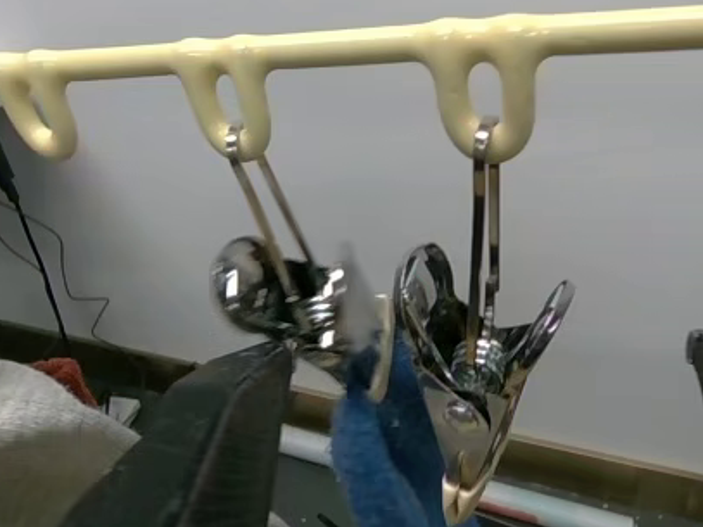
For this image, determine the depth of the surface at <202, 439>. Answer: The depth is 3.0 inches.
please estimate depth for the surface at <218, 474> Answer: The camera is 2.9 inches from the surface at <218, 474>.
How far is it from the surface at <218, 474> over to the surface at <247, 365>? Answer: Around 0.8 inches, point to point.
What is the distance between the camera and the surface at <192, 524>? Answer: Estimated at 2.6 inches.
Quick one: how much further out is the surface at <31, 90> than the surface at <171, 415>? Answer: That's about 2.8 inches.
